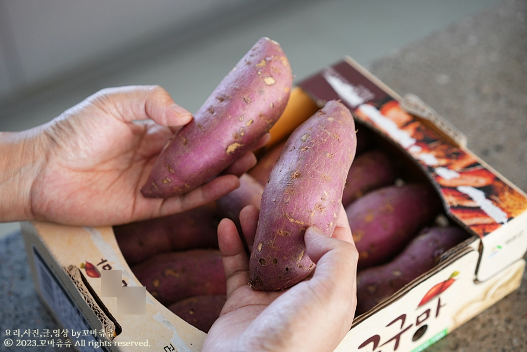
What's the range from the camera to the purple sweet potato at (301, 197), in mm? The camera is 529mm from the purple sweet potato at (301, 197).
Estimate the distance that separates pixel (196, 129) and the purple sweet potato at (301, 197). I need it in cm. Straight line: 12.1cm.
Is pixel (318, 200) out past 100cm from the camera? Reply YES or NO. NO
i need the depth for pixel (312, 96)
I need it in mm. Estimated at 713mm.
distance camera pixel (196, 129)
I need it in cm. Around 60.1cm.
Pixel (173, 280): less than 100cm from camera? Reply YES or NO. YES
